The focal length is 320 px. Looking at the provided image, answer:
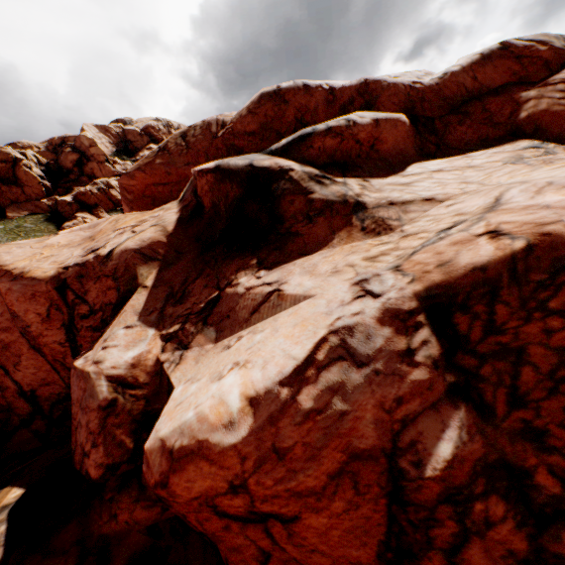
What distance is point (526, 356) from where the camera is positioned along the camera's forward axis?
564 cm

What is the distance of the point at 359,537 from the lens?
5.92 metres

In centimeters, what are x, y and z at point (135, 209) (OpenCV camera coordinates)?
(-1200, -588, 2587)

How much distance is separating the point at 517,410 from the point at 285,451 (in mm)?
4147

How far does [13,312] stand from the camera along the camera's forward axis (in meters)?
15.0

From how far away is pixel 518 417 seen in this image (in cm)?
548

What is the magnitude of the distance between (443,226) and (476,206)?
3.59 ft

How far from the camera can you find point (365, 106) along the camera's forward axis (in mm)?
18099

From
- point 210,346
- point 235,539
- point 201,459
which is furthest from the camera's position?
point 210,346

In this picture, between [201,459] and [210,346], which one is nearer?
[201,459]

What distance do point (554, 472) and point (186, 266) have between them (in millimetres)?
13013

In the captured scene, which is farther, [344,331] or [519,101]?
[519,101]

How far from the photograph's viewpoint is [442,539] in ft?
17.6

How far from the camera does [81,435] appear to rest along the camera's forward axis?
9913 mm

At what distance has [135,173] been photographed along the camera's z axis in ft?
73.8

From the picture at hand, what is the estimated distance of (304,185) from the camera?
13179 millimetres

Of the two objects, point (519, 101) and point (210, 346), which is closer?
point (210, 346)

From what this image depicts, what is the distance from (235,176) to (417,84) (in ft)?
39.2

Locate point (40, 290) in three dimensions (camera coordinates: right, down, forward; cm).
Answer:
(-1131, 41, 1459)

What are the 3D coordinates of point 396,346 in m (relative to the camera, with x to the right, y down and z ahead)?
(2.32, 1.31, 6.44)

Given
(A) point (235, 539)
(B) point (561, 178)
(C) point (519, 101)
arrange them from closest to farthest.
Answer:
1. (A) point (235, 539)
2. (B) point (561, 178)
3. (C) point (519, 101)

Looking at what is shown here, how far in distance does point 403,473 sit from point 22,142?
87.0m

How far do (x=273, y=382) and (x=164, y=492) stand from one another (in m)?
3.05
